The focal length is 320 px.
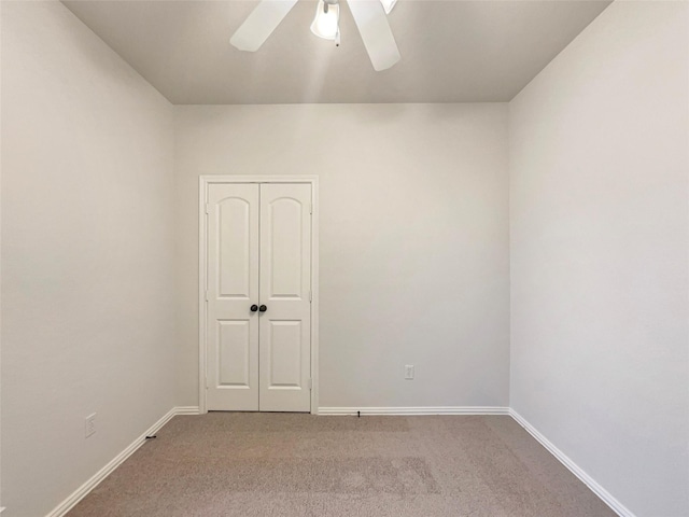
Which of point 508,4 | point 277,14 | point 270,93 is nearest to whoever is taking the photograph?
point 277,14

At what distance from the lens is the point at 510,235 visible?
9.27ft

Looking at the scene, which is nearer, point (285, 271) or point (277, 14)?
point (277, 14)

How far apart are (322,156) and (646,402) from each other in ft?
8.70

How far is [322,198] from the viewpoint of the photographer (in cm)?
285

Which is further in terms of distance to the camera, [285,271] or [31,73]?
[285,271]

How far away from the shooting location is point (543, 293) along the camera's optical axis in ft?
7.83

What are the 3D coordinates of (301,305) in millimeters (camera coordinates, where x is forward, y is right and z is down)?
(2865, -380, 418)

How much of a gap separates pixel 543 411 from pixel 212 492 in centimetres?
231

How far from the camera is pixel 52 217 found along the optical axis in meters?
1.68

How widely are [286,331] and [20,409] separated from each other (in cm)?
169

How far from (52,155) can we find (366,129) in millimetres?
2168

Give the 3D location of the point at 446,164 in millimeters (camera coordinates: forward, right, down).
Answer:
(2842, 901, -834)

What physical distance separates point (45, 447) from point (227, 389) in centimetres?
134

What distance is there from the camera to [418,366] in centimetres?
284

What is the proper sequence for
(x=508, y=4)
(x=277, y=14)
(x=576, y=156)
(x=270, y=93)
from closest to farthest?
(x=277, y=14) < (x=508, y=4) < (x=576, y=156) < (x=270, y=93)

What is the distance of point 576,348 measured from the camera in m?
2.04

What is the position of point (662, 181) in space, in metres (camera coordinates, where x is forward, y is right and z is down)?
(1.50, 1.49, -0.36)

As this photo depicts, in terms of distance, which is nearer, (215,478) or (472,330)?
(215,478)

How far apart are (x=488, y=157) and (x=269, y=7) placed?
7.22 ft

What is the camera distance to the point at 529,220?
2.56 meters

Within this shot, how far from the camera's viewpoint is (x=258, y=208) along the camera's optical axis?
2.86 meters

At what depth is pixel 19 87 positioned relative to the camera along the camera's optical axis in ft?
5.01
